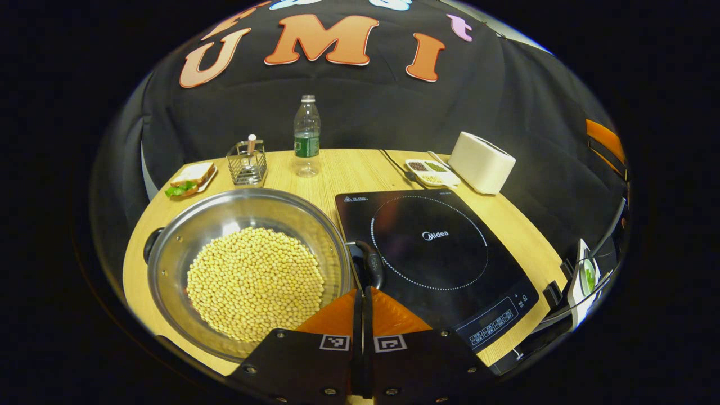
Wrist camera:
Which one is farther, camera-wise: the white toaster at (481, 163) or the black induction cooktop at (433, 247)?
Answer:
the white toaster
